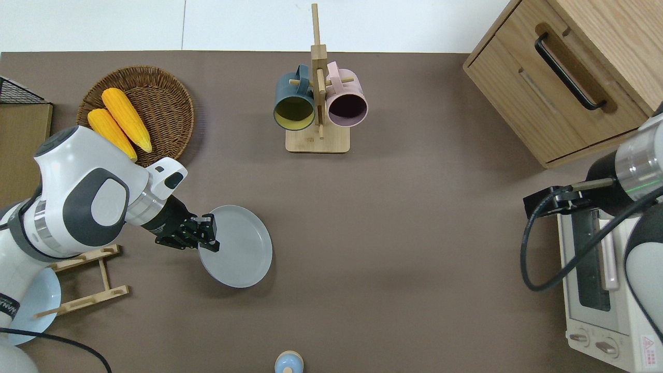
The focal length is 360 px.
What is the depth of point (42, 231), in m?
0.460
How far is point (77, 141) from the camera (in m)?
0.494
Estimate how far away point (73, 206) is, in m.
0.458
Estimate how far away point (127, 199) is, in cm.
52.8
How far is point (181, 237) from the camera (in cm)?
70.1
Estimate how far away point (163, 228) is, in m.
0.633
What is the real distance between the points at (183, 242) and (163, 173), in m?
0.164
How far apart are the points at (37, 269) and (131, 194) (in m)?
0.157
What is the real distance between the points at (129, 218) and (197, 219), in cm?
12.0
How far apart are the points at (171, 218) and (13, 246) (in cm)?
21.2
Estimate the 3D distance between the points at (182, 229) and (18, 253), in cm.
23.9
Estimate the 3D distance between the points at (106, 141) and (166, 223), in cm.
16.5
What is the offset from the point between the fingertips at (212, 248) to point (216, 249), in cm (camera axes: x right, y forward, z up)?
1.3, -1.7, 0.1
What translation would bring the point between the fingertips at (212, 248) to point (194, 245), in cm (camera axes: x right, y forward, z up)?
-2.5, -3.6, 1.1
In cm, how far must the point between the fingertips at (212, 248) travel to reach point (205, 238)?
5.9
